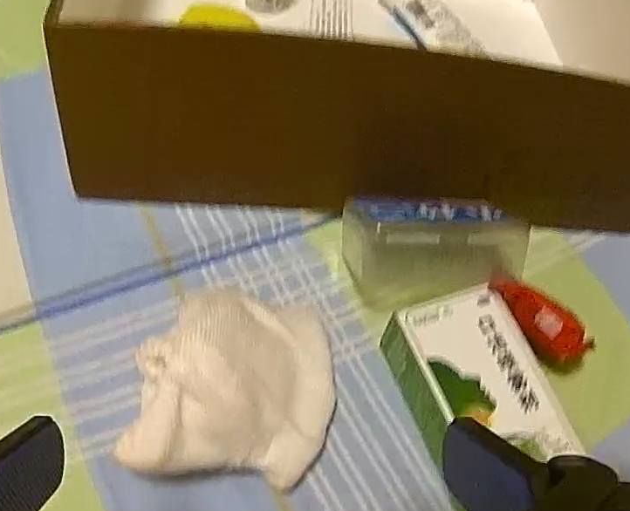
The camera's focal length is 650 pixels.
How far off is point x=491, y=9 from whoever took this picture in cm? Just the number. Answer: 49.6
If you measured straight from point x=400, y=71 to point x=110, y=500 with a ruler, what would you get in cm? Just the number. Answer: 21.9
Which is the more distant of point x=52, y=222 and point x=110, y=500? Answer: point x=52, y=222
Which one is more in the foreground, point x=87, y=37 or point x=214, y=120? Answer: point x=87, y=37
